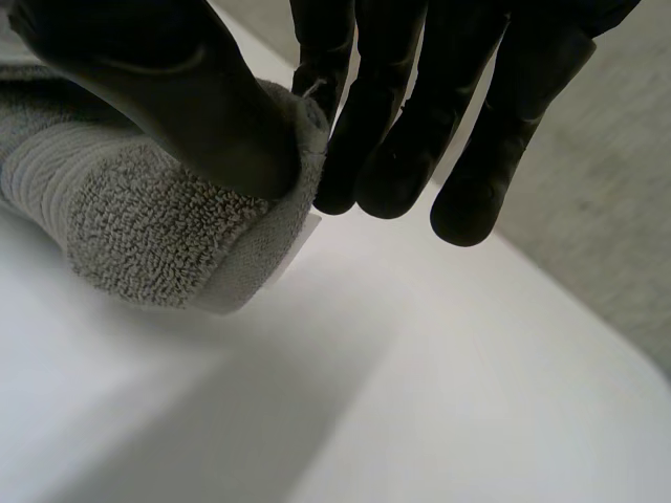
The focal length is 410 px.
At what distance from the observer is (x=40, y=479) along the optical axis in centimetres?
15.4

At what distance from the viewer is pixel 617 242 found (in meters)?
0.550

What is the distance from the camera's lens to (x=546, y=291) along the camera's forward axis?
1.825ft

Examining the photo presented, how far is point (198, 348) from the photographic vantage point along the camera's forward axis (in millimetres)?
227

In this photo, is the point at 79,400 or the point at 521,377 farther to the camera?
the point at 521,377

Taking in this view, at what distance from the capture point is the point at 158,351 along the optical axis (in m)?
0.214

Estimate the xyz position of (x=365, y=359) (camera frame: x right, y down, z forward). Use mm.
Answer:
(23, 78, 289)

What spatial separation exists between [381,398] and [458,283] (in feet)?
0.687

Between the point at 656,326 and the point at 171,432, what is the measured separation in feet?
2.088

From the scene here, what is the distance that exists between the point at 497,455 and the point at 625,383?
0.985 ft

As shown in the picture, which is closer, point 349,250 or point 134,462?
point 134,462

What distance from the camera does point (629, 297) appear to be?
0.563m

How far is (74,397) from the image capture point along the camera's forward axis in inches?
7.04

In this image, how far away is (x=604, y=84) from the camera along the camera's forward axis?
1.649ft

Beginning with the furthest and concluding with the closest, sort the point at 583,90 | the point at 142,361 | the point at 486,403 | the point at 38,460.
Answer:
the point at 583,90, the point at 486,403, the point at 142,361, the point at 38,460

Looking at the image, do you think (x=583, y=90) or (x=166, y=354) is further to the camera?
(x=583, y=90)

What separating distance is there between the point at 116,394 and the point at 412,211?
400 mm

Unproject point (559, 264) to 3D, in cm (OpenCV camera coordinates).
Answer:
(33.0, 2.4, 59.5)

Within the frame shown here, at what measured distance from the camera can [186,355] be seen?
8.68 inches

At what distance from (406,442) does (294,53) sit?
63.7 cm

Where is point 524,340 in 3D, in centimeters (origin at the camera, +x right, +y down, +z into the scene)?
(20.0, 9.5, 42.6)

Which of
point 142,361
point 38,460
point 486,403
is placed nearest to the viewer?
point 38,460

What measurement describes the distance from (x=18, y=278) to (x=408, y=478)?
0.235 m
